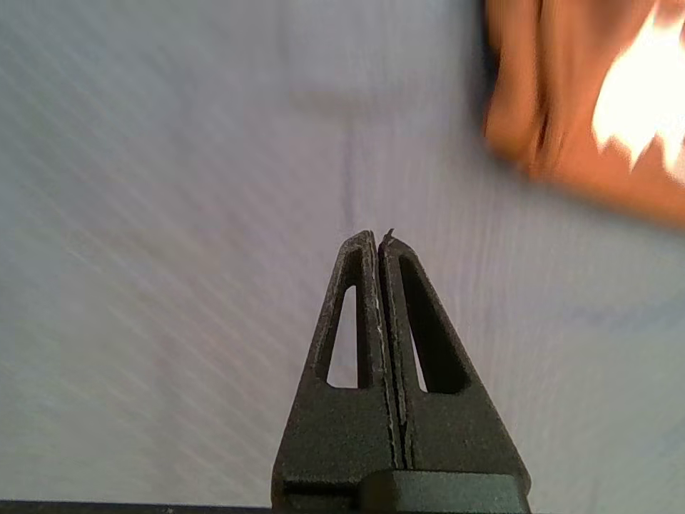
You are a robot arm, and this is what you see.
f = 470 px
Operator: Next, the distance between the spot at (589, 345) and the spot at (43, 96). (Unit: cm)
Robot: 22.1 centimetres
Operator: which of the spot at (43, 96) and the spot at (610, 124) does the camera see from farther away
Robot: The spot at (610, 124)
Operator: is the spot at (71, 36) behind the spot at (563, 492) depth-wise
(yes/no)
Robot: No
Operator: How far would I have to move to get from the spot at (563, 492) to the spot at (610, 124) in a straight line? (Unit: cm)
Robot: 14.8 centimetres
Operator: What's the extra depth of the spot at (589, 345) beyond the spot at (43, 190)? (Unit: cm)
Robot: 3.2 centimetres
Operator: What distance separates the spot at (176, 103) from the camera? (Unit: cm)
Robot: 15.7 centimetres
